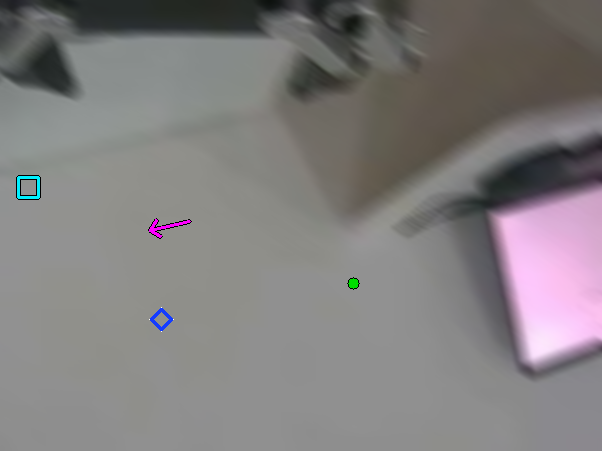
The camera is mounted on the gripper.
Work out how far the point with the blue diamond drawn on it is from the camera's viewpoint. about 694 millimetres
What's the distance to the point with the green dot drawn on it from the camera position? about 793 millimetres
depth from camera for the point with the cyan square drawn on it about 677 millimetres
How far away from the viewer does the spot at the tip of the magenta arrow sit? about 716 millimetres
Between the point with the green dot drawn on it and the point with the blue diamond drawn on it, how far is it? about 266 millimetres
